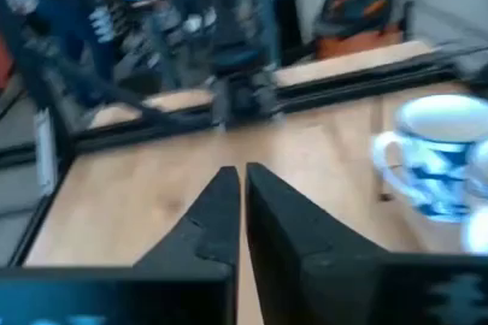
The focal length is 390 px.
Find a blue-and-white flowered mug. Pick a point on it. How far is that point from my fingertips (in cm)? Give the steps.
Where the fingertips would meet: pixel (236, 188), depth ≈ 10.9 cm
Blue-and-white flowered mug: pixel (445, 122), depth ≈ 35.8 cm
Forward = object depth − fingertip depth = 35.8 − 10.9 = 24.9 cm
Right of the fingertips ≈ 21.7 cm
Down from the fingertips ≈ -1.8 cm
Distance = √(forward² + right² + down²) = √(24.9² + 21.7² + (-1.8)²) = 33.1 cm
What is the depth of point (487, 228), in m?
0.27
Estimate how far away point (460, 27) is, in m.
2.81
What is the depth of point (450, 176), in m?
0.35
